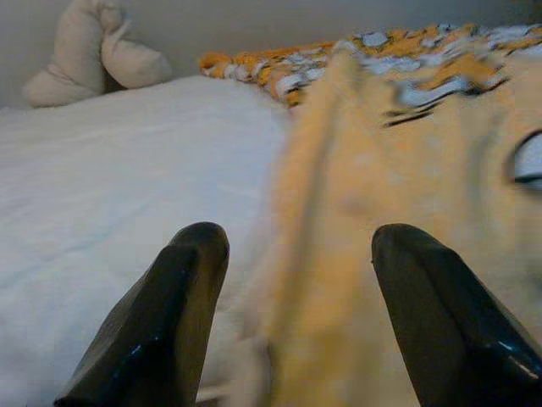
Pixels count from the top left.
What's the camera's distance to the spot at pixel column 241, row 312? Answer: 212 millimeters
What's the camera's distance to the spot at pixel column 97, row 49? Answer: 1144 millimeters
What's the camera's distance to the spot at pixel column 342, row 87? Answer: 360 millimeters
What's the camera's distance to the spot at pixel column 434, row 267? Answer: 73 millimeters
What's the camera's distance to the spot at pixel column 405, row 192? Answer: 212 millimeters
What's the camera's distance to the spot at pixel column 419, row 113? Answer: 291 millimeters
